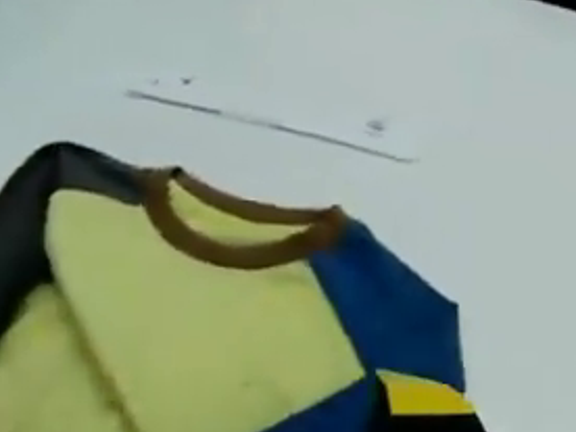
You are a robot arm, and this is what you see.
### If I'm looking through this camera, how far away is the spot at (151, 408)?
16.9 centimetres

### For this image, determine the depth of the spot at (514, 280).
24.9 centimetres

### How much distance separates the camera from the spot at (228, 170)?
32.8 centimetres

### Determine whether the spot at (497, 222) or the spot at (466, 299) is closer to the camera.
the spot at (466, 299)

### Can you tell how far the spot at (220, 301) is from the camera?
23.5 centimetres

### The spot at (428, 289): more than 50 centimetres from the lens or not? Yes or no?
no

